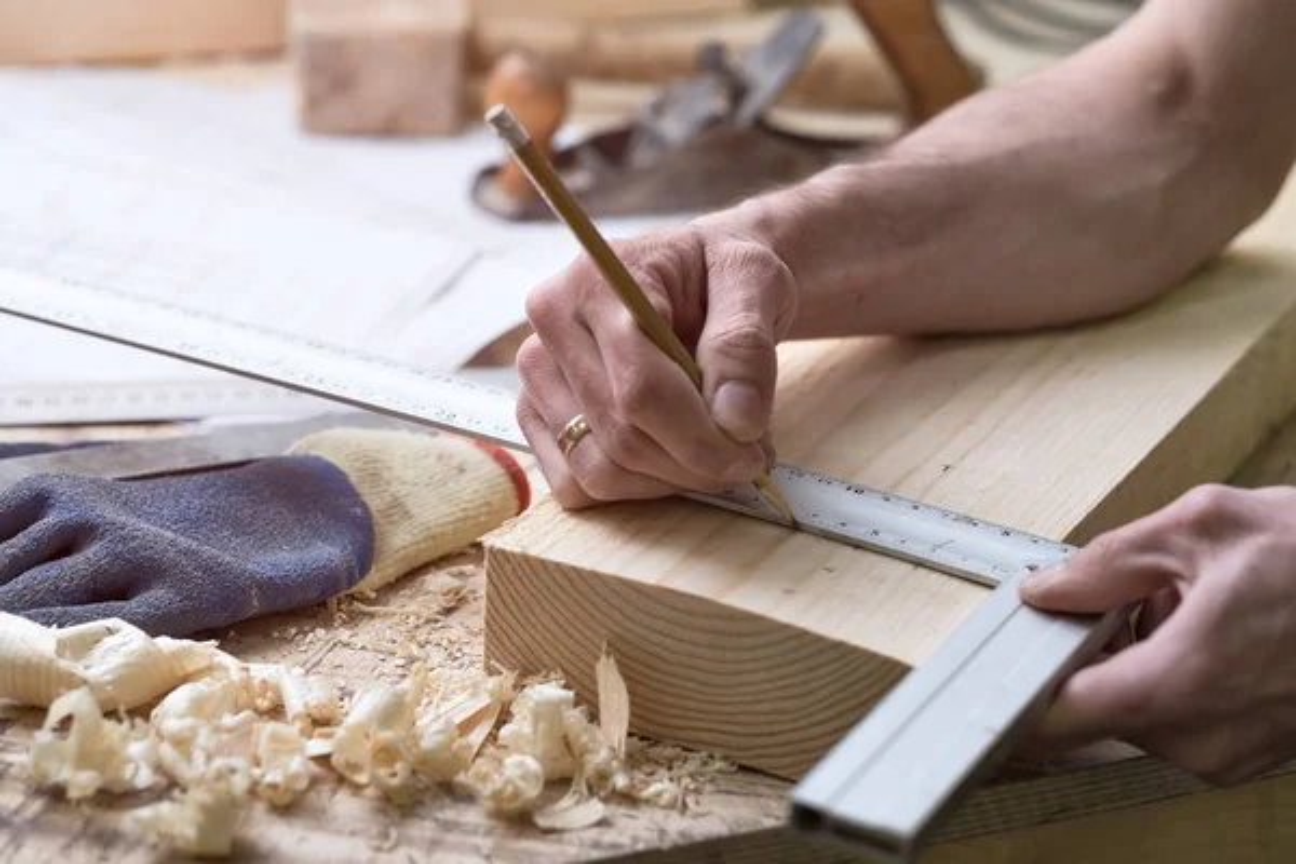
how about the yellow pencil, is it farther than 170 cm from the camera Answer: no
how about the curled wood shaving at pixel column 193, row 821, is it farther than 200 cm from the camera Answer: no
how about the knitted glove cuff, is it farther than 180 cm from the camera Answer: no
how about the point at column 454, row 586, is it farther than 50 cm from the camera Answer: yes
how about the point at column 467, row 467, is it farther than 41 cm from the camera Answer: yes
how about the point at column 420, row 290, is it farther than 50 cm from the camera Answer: yes
